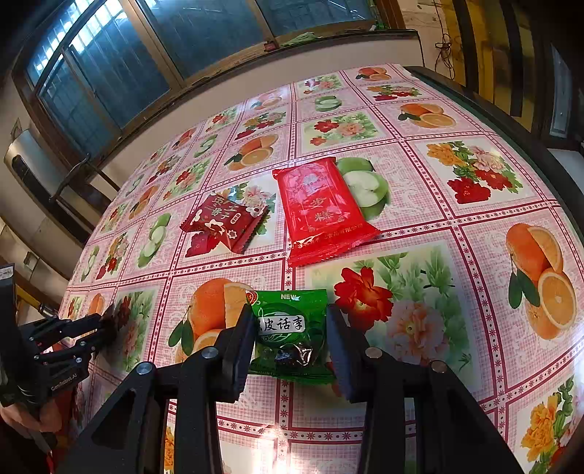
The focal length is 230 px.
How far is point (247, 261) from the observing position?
17.3 cm

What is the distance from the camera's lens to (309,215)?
0.525 ft

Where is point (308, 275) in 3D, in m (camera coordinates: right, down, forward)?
(0.013, 0.016, 0.147)

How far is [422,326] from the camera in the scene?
10.1 cm

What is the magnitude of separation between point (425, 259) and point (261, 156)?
0.228 m

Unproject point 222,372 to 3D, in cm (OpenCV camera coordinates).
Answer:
(-2.4, 4.4, 7.0)

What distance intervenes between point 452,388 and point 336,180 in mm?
164

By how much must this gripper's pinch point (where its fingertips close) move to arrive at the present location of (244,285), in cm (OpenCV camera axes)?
(-3.4, -1.1, 3.2)

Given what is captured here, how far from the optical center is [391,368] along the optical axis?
0.064 m

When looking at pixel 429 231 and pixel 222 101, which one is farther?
pixel 222 101

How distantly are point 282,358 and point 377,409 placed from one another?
6.0 centimetres

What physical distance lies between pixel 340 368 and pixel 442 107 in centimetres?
34.9

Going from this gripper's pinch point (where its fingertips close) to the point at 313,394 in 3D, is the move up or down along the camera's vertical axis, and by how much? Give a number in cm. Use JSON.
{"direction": "down", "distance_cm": 4.2}

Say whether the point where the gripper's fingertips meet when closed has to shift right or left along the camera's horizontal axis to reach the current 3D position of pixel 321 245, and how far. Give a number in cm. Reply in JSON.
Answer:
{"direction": "right", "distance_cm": 2.0}

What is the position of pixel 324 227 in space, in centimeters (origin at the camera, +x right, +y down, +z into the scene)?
(2.4, -1.5, 15.0)

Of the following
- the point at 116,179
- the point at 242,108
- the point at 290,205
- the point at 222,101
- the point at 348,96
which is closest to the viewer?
the point at 290,205

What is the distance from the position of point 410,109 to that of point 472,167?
149mm

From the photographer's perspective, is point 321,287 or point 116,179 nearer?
point 321,287

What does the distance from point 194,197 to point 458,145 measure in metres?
0.322

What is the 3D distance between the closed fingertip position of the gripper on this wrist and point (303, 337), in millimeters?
26

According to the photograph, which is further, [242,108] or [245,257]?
[242,108]

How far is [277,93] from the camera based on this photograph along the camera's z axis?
0.421 meters

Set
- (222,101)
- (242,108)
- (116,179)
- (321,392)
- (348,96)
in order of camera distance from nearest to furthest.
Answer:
(321,392)
(348,96)
(242,108)
(222,101)
(116,179)

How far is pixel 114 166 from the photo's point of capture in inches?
50.11

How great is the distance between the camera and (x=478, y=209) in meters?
0.121

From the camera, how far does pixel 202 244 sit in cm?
20.7

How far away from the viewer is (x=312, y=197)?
16.9cm
